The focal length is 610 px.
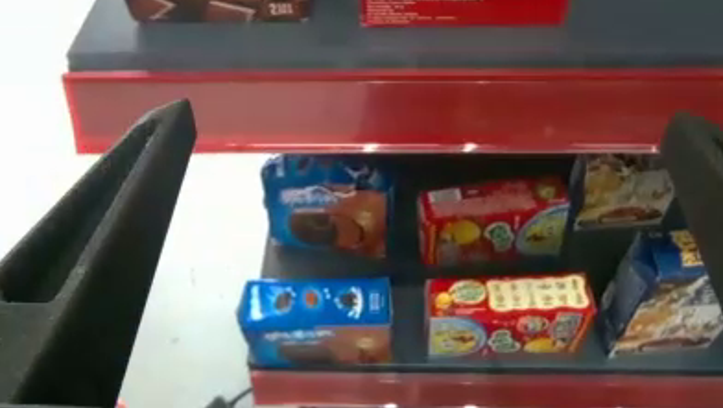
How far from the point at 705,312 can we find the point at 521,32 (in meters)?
0.364

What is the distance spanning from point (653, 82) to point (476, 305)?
0.318 meters

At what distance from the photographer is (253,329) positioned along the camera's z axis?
1.793 ft

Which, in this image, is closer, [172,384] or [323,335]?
[323,335]

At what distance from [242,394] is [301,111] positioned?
82.0cm

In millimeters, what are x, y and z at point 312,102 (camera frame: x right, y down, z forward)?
(-21, -45, 271)

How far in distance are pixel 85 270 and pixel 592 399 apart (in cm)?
58.6

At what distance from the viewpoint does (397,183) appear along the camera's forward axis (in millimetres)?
618

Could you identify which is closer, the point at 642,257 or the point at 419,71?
the point at 419,71

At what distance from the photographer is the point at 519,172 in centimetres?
59.4

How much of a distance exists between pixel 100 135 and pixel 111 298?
0.728 ft

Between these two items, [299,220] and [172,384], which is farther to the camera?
[172,384]

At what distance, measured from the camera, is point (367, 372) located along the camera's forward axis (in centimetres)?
57.8

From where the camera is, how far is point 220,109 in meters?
0.277

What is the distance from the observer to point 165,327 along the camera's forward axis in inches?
43.68

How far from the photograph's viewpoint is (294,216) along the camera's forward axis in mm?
606

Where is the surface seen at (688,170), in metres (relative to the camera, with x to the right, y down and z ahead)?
(0.062, -0.006, 0.112)

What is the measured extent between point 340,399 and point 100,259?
552 millimetres

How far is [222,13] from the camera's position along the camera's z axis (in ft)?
0.919

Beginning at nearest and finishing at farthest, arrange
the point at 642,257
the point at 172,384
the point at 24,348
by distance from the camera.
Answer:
the point at 24,348 → the point at 642,257 → the point at 172,384

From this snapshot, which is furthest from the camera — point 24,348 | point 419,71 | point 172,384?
point 172,384

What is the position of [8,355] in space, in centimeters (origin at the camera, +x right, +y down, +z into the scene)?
(-4.1, 1.7, 7.3)

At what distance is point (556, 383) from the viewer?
0.564m
